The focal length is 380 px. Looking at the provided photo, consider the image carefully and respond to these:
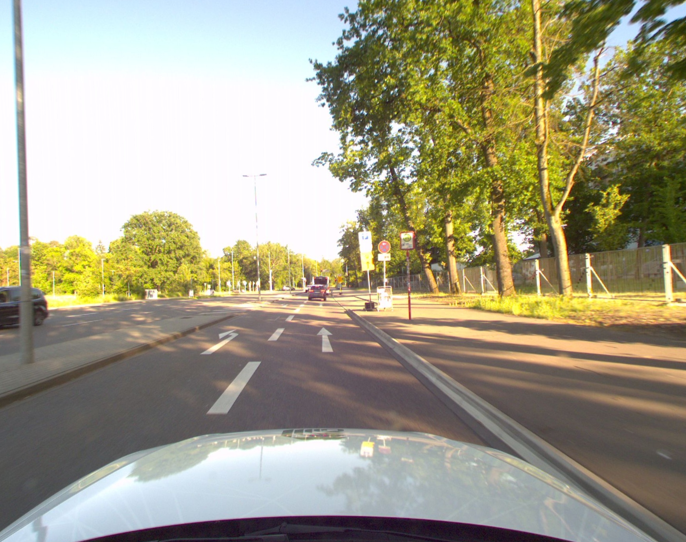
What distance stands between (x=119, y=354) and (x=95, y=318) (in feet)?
41.0

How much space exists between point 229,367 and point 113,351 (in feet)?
9.48

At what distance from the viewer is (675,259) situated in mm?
12836

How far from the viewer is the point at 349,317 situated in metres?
17.0

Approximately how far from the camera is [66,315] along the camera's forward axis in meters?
20.2

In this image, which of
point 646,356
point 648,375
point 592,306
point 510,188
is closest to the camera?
point 648,375

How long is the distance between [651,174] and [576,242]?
8146mm

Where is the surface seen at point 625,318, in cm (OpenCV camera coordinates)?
(703, 121, 1030)

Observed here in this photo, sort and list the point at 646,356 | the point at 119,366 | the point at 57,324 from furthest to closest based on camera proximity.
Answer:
the point at 57,324 → the point at 119,366 → the point at 646,356

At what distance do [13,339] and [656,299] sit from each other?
66.1 ft

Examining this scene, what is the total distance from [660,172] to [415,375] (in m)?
33.6

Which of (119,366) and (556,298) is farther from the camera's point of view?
(556,298)

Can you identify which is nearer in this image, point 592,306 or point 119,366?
point 119,366

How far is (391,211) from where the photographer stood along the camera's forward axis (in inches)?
1162

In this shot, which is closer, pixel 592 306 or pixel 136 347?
pixel 136 347

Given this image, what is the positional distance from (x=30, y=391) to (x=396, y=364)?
577 cm

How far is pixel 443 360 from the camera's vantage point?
256 inches

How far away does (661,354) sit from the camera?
252 inches

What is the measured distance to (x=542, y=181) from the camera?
14669mm

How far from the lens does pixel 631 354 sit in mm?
6477

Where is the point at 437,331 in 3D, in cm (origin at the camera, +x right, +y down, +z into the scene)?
(234, 153, 985)

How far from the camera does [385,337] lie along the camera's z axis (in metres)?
10.0

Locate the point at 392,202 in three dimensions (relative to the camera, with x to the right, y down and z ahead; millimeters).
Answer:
(3789, -5373, 31394)
